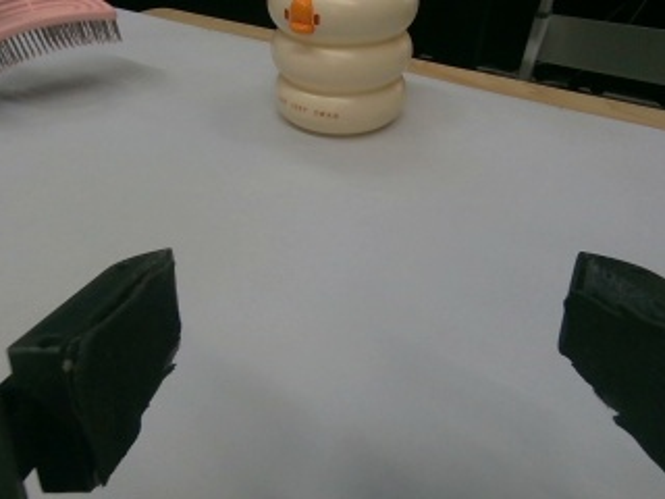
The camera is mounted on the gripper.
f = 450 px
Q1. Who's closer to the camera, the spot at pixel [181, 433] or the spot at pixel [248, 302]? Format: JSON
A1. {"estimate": "spot at pixel [181, 433]"}

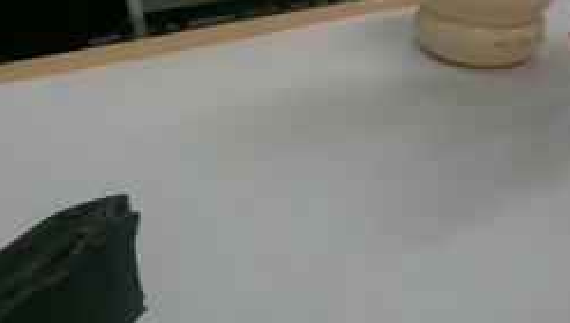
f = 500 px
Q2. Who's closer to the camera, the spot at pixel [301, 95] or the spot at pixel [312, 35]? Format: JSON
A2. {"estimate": "spot at pixel [301, 95]"}

